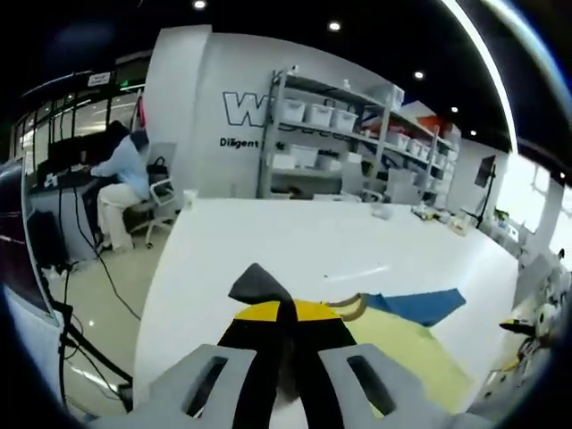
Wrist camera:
the surface at [276, 208]/the surface at [335, 147] closer to camera:
The surface at [276, 208]
line length the surface at [276, 208] to the surface at [224, 182]:
1.81 metres
the surface at [224, 182] camera range:
2.47 metres
viewer distance to the surface at [346, 138]:
2.80 metres
camera depth of the surface at [181, 155]:
1.94 metres
